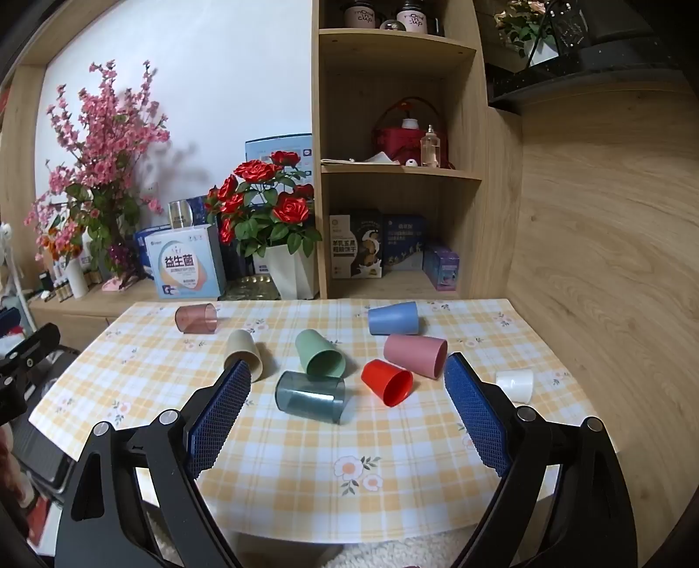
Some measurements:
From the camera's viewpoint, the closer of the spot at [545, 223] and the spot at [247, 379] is the spot at [247, 379].
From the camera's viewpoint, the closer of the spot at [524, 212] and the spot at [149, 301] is the spot at [524, 212].
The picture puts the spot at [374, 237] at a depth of 87 cm.
